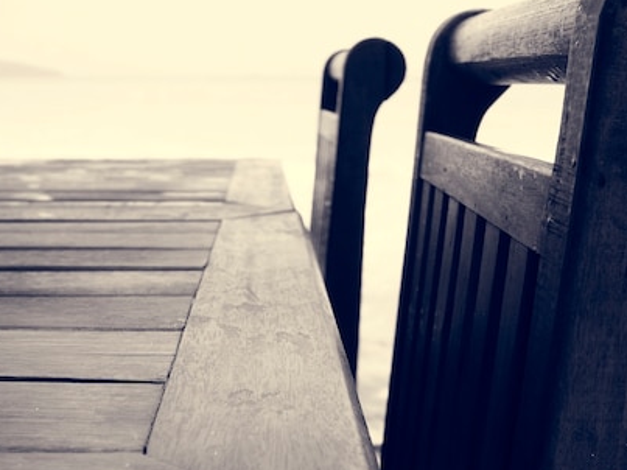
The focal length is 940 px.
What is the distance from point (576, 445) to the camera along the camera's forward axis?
0.53 meters

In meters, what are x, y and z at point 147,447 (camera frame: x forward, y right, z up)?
(0.51, -0.09, -0.12)

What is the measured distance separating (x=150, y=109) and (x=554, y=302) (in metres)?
23.1

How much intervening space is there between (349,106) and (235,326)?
0.69m

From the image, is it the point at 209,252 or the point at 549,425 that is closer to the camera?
the point at 549,425

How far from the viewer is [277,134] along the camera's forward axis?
1496cm

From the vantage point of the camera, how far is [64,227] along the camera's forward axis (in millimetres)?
1300

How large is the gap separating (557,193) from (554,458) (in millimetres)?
150

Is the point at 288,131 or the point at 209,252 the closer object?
the point at 209,252

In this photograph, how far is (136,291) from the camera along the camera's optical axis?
0.91 m

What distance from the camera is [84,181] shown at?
1.92 metres

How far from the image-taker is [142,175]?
2.07 m

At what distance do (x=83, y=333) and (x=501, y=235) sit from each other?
33 centimetres

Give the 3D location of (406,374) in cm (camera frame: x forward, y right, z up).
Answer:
(102, 10, -15)

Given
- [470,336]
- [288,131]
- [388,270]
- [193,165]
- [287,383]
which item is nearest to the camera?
[287,383]

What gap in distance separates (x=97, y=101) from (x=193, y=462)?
28125mm

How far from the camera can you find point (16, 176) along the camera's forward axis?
1.98 meters

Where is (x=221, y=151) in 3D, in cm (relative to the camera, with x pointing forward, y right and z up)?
(1137, -110, 100)

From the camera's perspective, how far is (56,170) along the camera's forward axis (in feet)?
6.98

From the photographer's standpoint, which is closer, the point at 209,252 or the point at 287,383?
the point at 287,383

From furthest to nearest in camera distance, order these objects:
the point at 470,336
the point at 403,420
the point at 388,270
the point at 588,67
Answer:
the point at 388,270 > the point at 403,420 > the point at 470,336 > the point at 588,67

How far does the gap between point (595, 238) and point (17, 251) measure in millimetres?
795

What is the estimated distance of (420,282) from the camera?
0.98 m
